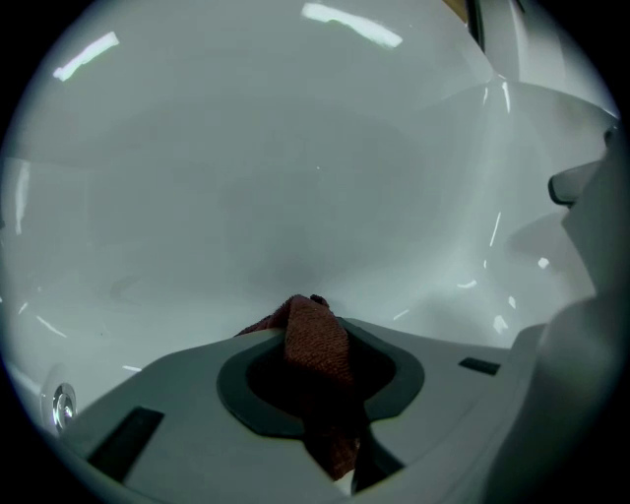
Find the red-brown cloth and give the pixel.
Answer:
[318, 339]

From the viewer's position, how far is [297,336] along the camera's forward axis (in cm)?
7.3

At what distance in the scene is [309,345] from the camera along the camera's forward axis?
0.07 meters

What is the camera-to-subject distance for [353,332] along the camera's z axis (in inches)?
3.06

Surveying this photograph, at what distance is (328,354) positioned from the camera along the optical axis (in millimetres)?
67

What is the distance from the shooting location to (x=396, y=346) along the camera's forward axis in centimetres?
5.9
